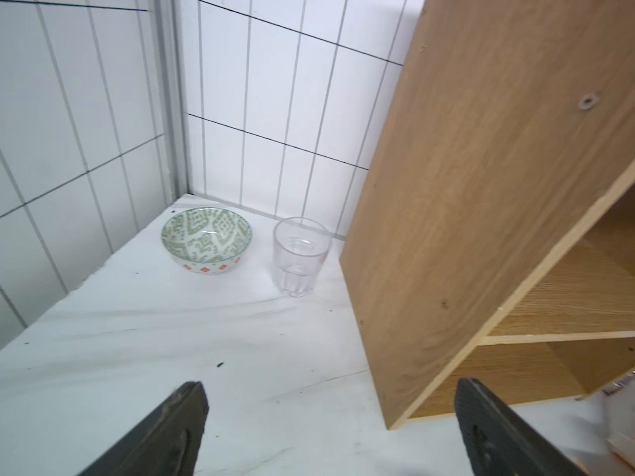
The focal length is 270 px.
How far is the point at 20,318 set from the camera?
0.317 meters

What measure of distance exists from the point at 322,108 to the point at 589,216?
39.1 centimetres

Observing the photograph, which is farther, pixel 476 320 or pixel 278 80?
pixel 278 80

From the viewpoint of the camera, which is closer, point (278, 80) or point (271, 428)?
point (271, 428)

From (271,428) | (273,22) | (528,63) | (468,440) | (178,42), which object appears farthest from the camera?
(178,42)

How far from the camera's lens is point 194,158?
1.735ft

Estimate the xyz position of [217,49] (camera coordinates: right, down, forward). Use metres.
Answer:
(-0.159, -0.282, 0.429)

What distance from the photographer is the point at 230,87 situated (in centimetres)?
45.5

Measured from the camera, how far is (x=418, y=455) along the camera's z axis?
28.0 centimetres

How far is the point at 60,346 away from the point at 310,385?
0.882 feet

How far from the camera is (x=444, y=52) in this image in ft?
0.806

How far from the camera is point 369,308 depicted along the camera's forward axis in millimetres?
351

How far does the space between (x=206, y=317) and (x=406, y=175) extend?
0.292m

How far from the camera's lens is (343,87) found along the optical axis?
0.428m

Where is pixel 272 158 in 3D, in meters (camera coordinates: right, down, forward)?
(-0.084, -0.141, 0.506)

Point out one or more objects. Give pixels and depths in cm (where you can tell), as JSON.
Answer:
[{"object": "patterned ceramic bowl", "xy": [206, 239], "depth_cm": 42.5}, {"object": "faceted clear tumbler", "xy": [301, 256]}]

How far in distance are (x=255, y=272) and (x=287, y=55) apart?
321 millimetres

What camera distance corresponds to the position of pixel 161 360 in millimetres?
293
